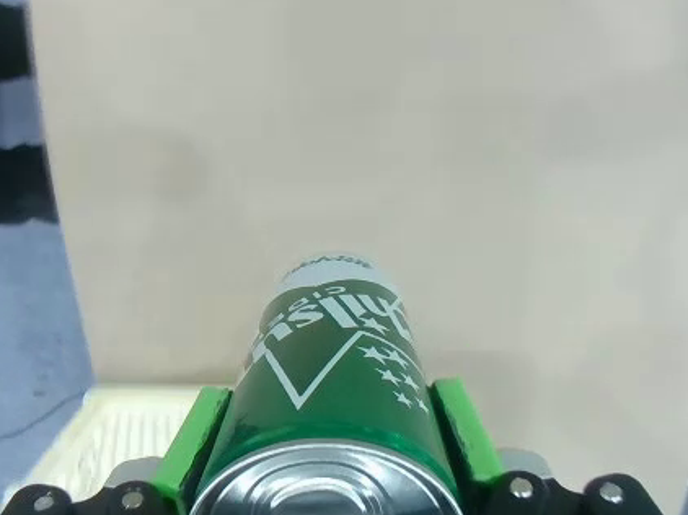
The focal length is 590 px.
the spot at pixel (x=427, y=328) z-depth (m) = 0.49
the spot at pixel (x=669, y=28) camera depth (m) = 0.41
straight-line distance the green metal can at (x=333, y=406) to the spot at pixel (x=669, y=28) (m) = 0.46
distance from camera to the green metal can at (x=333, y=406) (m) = 0.11
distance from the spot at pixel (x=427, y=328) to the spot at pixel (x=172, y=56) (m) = 0.30
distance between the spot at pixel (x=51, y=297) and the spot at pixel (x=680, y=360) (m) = 1.42
